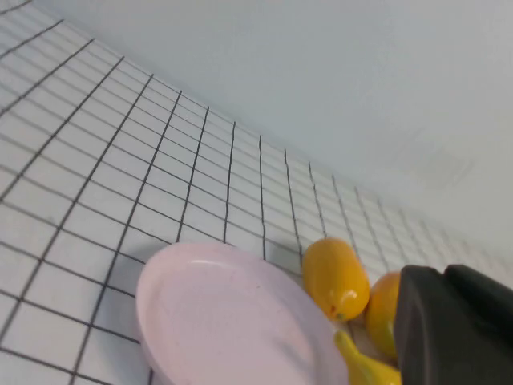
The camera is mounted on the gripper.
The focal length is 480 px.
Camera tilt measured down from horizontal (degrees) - 27 degrees
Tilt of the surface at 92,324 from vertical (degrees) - 90 degrees
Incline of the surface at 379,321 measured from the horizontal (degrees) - 84 degrees
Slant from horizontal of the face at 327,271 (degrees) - 55 degrees
